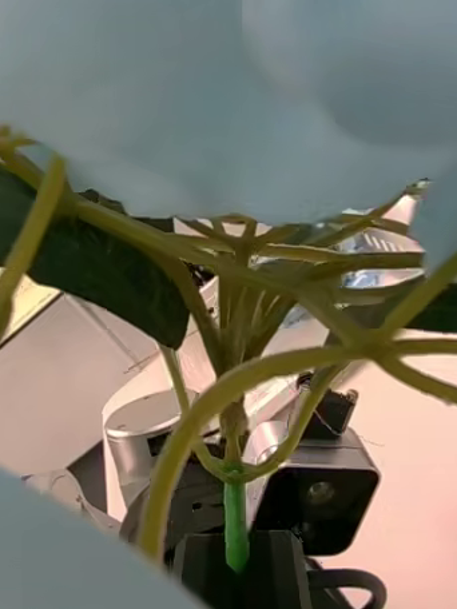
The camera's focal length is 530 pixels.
- Relative to the camera, is the spot at pixel (312, 536) nearer than the spot at pixel (100, 354)? Answer yes or no.
- yes
- Tell me the distance between the spot at pixel (312, 536) and the spot at pixel (409, 390). Use centimetres.
- 41.1 cm
- Depth-wise, the spot at pixel (428, 545) or the spot at pixel (409, 390): which comes first?
- the spot at pixel (428, 545)
